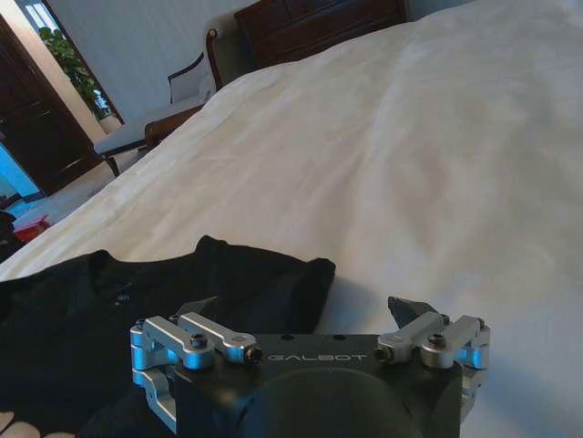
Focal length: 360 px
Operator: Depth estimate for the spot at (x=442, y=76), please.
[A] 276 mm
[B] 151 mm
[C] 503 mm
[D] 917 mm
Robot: [C] 503 mm
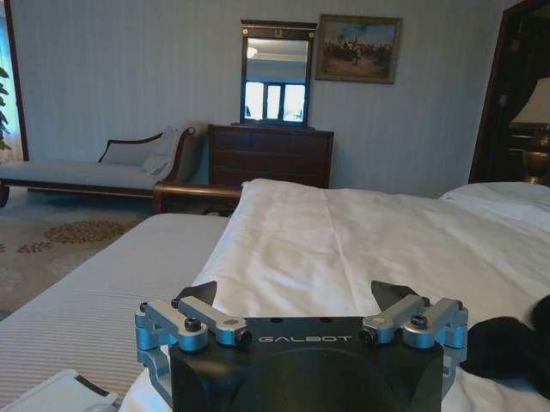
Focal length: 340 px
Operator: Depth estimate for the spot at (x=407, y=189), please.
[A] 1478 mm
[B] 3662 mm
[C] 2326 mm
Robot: [B] 3662 mm
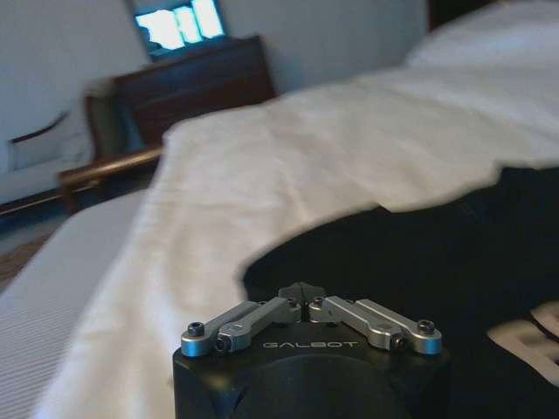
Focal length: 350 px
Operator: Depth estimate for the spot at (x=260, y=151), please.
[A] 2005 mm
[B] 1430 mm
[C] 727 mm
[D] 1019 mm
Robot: [C] 727 mm
